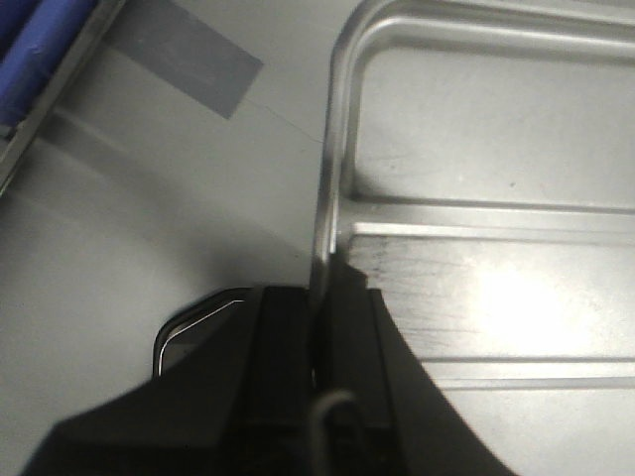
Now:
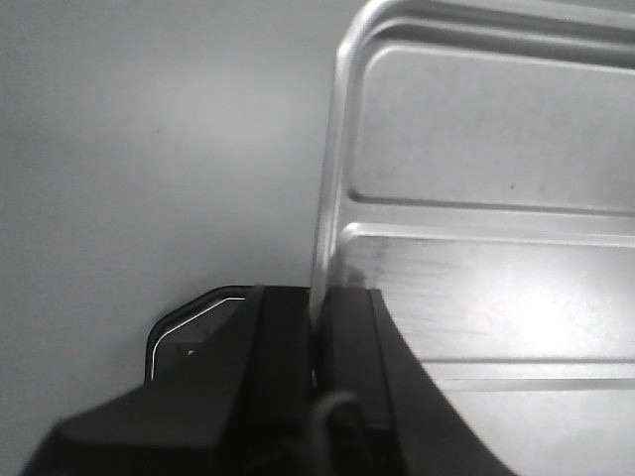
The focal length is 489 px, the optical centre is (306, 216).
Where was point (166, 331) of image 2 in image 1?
[174, 333]
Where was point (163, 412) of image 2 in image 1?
on the gripper
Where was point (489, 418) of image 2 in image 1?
[495, 418]
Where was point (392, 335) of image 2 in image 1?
on the gripper
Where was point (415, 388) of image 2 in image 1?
on the gripper
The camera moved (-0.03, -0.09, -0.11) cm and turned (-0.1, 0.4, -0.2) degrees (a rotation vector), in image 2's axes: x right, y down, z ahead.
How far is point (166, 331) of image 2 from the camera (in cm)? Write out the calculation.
Same point in image 1: (174, 333)
Lens distortion: small
Corrected for the turn = (174, 333) rotated by (0.1, -0.4, 0.2) degrees = (170, 332)
Disparity in x = 170 - 166 = 4 px, too small to triangulate
Depth by eye: about 81.3 cm
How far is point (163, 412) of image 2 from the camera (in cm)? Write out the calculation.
Same point in image 1: it moves with the camera, so can't triangulate
Depth by eye: about 6.7 cm
